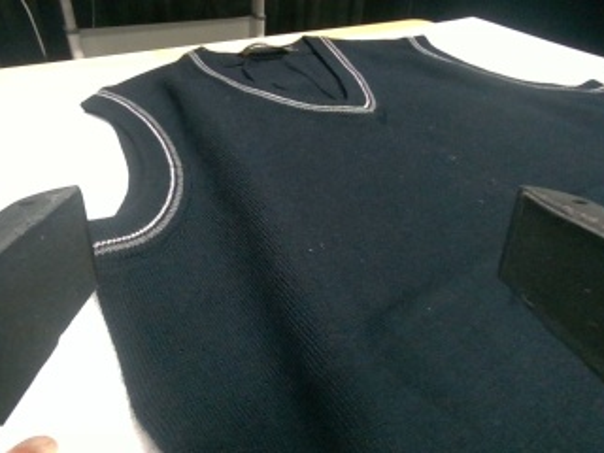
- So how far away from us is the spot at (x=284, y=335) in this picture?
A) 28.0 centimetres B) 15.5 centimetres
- B
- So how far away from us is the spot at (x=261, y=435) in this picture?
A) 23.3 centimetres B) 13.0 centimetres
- B
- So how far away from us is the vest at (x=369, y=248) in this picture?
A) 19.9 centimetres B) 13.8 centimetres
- A
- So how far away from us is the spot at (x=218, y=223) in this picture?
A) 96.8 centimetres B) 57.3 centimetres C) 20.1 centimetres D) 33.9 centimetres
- C
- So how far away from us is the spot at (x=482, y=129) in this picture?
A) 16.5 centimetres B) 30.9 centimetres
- B
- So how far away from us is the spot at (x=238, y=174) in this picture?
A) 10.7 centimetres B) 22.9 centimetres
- B
